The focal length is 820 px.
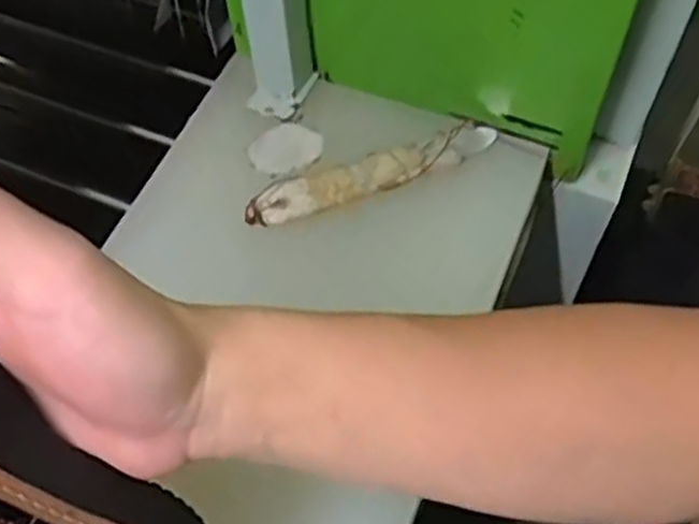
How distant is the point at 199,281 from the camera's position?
556 millimetres

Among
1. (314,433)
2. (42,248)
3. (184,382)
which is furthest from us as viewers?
(314,433)

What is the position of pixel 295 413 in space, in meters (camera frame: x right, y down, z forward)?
(-0.019, 0.053, 0.287)

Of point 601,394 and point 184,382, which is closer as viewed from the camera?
point 184,382

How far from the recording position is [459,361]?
298 millimetres

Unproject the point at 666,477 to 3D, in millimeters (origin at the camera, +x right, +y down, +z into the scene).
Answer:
(125, 85, 320)

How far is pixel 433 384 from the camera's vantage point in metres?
0.295

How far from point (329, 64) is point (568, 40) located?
0.174m

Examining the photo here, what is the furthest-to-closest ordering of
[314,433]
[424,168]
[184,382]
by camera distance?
[424,168]
[314,433]
[184,382]

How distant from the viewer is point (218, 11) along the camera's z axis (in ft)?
1.907

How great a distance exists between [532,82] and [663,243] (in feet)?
0.957

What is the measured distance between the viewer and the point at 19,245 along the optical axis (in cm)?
22.8

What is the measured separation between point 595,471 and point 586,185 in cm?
29.1

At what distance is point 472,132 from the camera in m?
0.541

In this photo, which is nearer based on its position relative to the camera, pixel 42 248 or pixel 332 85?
pixel 42 248

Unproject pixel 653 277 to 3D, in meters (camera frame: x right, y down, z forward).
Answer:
(0.275, 0.014, 0.735)

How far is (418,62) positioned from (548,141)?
101 millimetres

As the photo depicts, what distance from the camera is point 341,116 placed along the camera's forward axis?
0.560 meters

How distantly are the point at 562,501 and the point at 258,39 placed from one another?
348mm

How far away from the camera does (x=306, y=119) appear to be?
55.8cm

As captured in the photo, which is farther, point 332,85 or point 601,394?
point 332,85

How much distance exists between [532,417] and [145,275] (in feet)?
1.054

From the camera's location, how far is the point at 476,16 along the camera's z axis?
0.487m
